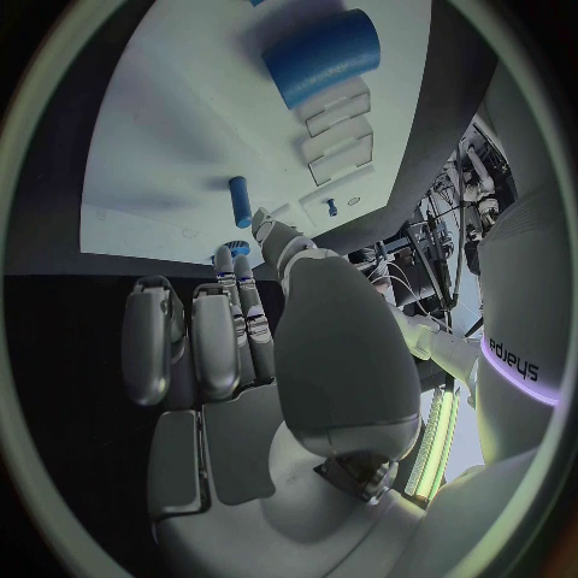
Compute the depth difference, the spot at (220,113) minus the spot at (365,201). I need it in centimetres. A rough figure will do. Around -18 cm, I think.
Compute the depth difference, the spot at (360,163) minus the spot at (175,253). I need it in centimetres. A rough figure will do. Around -9 cm, I think.
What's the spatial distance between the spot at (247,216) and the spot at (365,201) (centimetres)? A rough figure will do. Approximately 24 cm.
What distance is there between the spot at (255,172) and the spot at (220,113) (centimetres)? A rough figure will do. It comes to 7 cm.
